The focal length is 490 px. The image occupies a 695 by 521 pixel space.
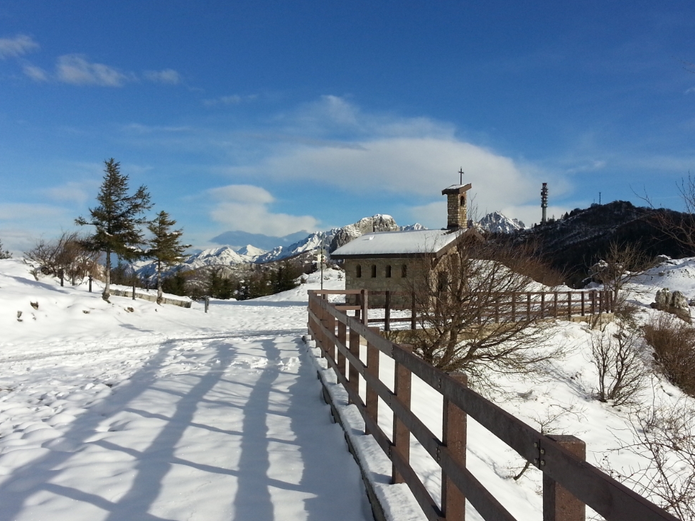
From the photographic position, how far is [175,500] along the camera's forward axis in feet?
11.8

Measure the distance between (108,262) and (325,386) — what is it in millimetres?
24465

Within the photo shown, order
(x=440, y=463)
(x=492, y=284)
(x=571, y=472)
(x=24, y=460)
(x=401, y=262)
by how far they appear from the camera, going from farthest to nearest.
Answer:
(x=401, y=262), (x=492, y=284), (x=24, y=460), (x=440, y=463), (x=571, y=472)

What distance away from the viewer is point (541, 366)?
14.4 metres

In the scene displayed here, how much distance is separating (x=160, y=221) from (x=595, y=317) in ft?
92.4

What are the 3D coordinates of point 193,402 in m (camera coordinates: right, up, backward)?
(-1.96, -1.83, -6.23)

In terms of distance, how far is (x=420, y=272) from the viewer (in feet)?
37.4

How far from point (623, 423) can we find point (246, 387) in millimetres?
12861

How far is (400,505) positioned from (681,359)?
17.7 metres

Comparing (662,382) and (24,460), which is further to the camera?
(662,382)

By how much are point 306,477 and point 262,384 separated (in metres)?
3.43

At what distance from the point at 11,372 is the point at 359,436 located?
26.7ft

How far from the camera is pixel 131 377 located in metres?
8.05

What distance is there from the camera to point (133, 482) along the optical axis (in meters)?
3.87

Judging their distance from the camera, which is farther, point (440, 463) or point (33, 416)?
point (33, 416)

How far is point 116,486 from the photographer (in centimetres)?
381

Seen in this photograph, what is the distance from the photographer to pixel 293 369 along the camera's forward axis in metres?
8.32

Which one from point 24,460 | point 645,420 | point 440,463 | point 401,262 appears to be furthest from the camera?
point 401,262

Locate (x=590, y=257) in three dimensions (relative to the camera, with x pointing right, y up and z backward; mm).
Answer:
(37468, 329, -74096)

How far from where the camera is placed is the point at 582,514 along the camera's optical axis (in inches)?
61.6

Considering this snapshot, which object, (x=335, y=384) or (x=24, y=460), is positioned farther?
(x=335, y=384)

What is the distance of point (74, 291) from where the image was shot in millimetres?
28700

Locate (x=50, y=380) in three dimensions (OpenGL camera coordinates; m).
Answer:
(-4.86, -1.99, -8.11)
